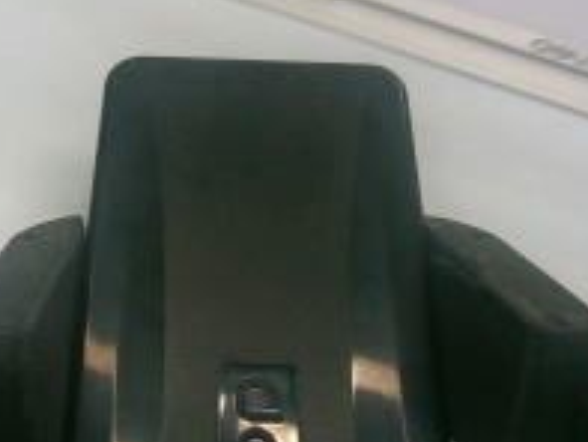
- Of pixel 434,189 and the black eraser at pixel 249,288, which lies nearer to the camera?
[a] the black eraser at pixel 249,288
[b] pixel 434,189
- a
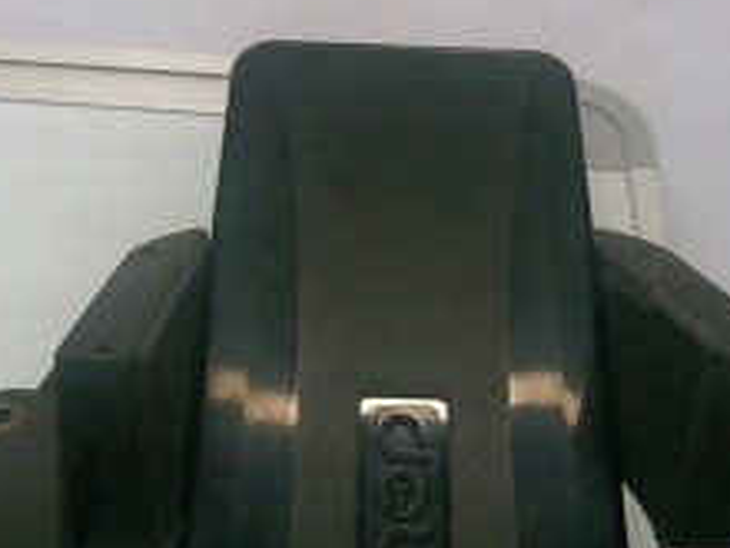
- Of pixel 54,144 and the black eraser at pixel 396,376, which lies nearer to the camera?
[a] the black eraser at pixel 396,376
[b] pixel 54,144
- a
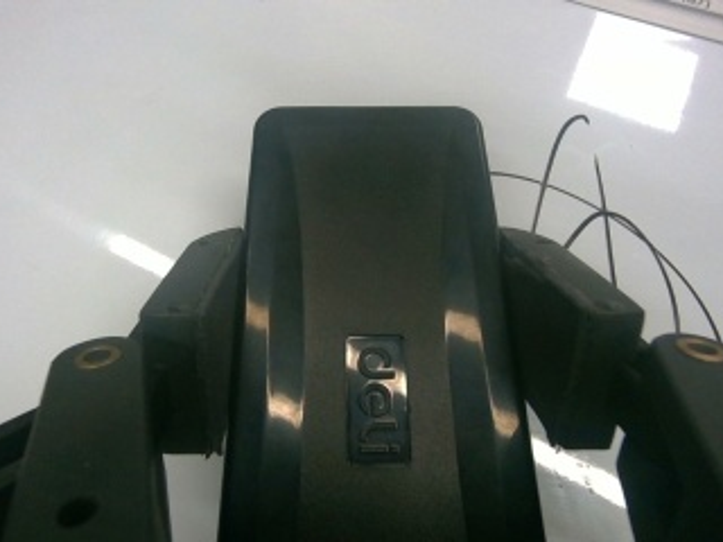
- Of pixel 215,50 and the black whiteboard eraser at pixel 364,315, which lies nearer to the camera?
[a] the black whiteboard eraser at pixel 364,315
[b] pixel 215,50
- a
